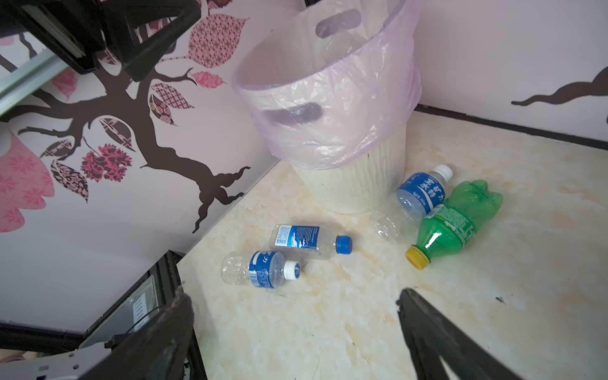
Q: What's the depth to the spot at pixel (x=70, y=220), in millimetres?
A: 468 millimetres.
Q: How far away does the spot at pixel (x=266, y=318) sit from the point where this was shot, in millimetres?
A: 399 millimetres.
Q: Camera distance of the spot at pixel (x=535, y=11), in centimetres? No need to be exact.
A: 33 centimetres.
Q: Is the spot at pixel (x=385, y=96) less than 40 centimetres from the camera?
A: Yes.
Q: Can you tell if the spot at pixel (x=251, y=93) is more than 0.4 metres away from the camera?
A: No.
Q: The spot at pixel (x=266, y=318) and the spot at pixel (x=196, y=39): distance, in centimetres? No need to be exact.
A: 57 centimetres.
